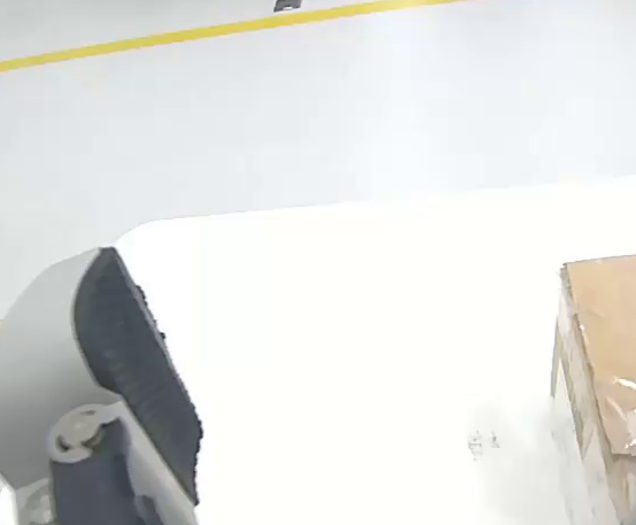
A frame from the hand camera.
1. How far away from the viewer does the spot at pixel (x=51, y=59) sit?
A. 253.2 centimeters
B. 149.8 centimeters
A.
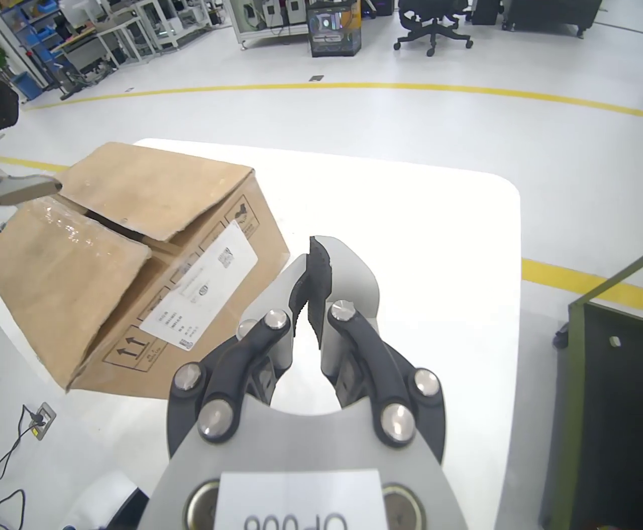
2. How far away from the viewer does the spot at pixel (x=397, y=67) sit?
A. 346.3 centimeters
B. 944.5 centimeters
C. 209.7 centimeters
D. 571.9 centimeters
C.
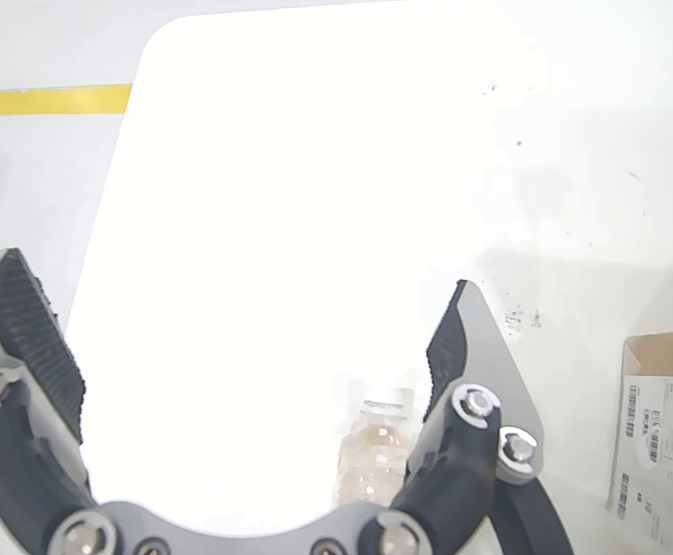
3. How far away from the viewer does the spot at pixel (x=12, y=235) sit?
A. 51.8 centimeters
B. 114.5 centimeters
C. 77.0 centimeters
B.
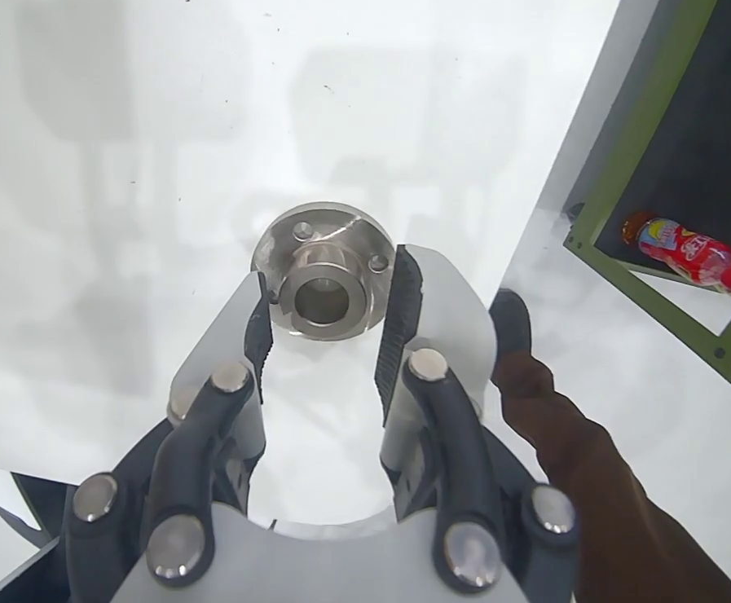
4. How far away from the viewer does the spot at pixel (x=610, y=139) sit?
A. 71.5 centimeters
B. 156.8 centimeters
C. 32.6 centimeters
A.
